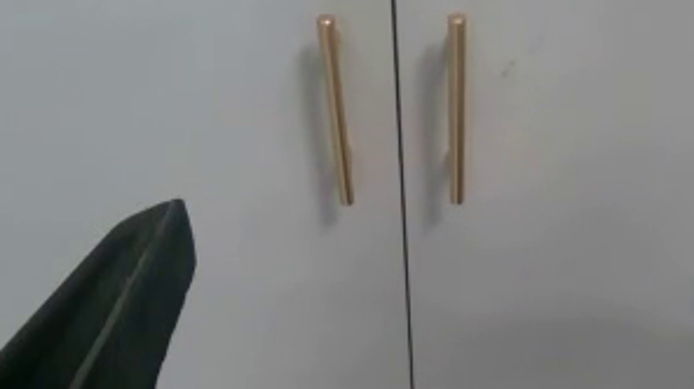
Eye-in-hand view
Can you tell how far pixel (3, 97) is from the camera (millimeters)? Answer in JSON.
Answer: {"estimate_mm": 544}
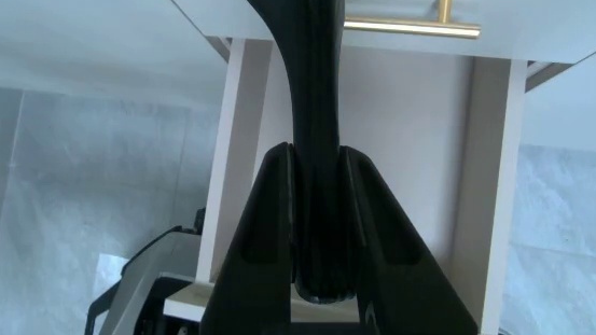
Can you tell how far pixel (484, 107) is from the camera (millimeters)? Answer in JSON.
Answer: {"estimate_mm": 495}
